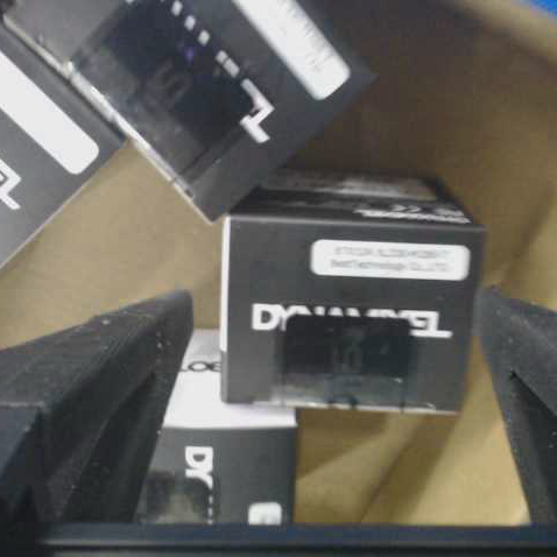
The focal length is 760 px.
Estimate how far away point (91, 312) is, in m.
0.229
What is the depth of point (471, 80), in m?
0.210
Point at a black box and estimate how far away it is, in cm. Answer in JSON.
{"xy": [332, 255], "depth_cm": 17.0}
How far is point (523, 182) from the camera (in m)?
0.221
